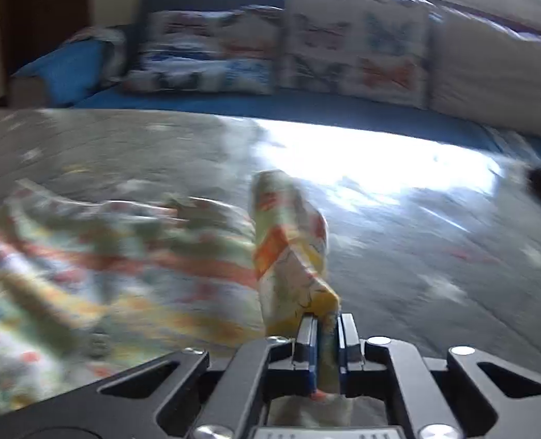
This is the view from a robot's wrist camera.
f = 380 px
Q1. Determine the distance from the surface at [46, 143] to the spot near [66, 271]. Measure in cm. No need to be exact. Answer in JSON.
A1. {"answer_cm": 22}

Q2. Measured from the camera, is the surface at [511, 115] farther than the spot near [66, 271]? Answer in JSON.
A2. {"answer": true}

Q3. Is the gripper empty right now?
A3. No, it is holding a piece of patterned cloth.

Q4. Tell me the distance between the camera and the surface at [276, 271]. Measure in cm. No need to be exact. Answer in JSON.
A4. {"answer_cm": 14}

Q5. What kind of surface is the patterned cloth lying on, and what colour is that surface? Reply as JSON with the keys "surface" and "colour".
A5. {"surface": "tabletop", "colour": "grey"}

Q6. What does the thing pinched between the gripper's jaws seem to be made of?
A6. Thin printed fabric

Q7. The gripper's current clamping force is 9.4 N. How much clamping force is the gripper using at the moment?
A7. 9.4 N

